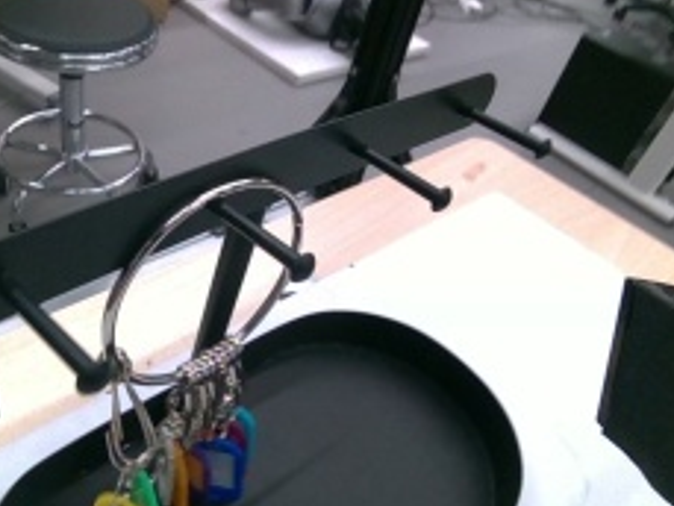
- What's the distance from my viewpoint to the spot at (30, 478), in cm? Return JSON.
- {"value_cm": 26.0}
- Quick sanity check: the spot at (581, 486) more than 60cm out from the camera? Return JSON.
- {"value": false}
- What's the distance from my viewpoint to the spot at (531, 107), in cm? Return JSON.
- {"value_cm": 243.2}
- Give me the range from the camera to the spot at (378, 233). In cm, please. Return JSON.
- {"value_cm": 52.5}
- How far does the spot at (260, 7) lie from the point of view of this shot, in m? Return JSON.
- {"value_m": 2.332}
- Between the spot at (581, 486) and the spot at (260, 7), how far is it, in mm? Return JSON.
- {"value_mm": 2245}
